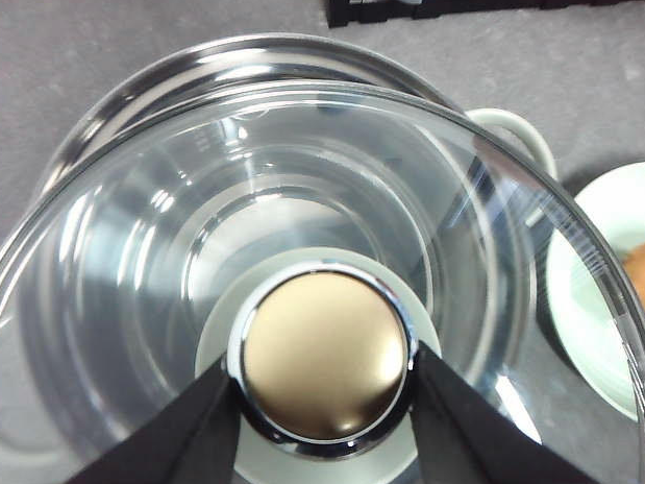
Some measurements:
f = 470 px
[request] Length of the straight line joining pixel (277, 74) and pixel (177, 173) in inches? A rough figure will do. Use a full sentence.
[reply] As the crow flies, pixel (277, 74) to pixel (177, 173) is 3 inches.
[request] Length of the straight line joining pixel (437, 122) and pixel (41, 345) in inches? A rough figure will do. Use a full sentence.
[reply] As the crow flies, pixel (437, 122) to pixel (41, 345) is 6 inches.
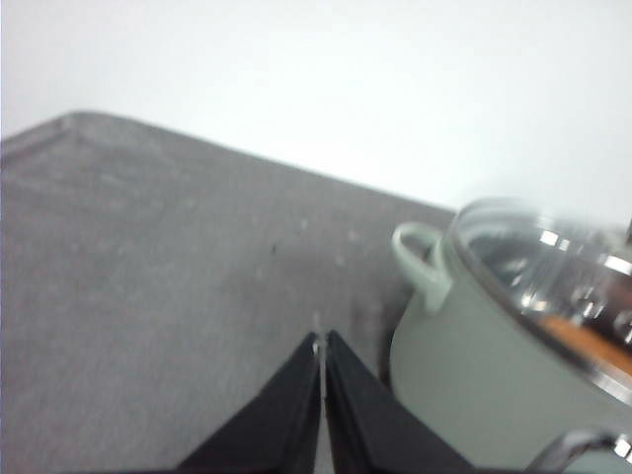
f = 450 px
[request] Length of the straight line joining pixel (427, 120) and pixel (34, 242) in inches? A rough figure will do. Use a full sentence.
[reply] As the crow flies, pixel (427, 120) to pixel (34, 242) is 22 inches.
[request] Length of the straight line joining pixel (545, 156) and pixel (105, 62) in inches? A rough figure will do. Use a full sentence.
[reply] As the crow flies, pixel (545, 156) to pixel (105, 62) is 28 inches.
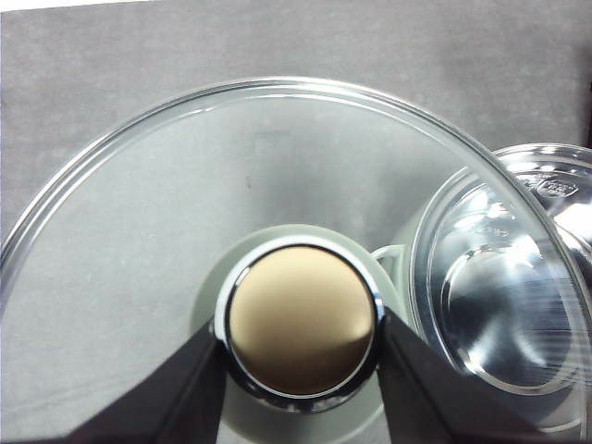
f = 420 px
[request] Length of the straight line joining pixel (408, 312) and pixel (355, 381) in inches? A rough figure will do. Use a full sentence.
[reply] As the crow flies, pixel (408, 312) to pixel (355, 381) is 10 inches.
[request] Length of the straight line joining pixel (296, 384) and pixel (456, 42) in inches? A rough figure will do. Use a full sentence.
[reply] As the crow flies, pixel (296, 384) to pixel (456, 42) is 22 inches.
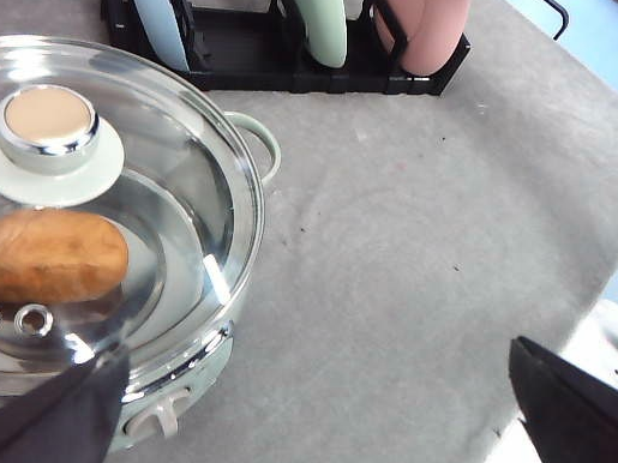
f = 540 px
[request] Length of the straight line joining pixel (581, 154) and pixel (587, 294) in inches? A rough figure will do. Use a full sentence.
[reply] As the crow flies, pixel (581, 154) to pixel (587, 294) is 9 inches.
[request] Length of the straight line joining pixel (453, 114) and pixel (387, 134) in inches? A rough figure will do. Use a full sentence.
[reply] As the crow flies, pixel (453, 114) to pixel (387, 134) is 5 inches.
